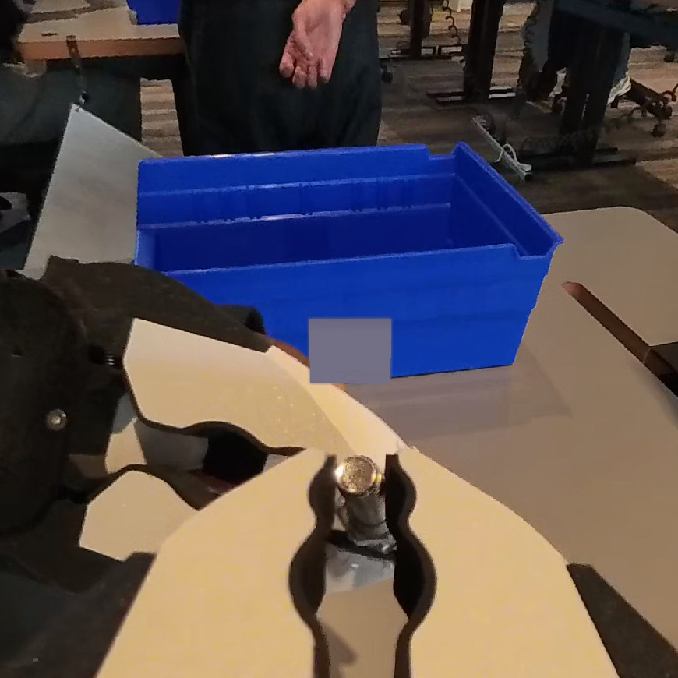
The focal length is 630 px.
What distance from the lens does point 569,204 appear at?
293.0cm

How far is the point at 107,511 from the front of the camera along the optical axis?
17.2 cm

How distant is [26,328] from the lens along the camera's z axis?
0.610ft

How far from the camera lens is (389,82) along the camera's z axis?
181.15 inches

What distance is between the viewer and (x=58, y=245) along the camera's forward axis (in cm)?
163.5

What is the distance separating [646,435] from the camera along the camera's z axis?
423 mm

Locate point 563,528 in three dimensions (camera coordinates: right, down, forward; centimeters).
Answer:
(13.4, 11.4, 35.0)

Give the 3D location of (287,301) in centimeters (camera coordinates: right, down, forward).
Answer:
(-3.2, -1.7, 42.1)

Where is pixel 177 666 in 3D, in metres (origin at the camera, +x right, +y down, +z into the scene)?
(-0.020, 0.040, 0.070)

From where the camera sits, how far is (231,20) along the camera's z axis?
119.8cm

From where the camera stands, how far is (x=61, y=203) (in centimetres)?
169.2

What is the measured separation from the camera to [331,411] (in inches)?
6.46
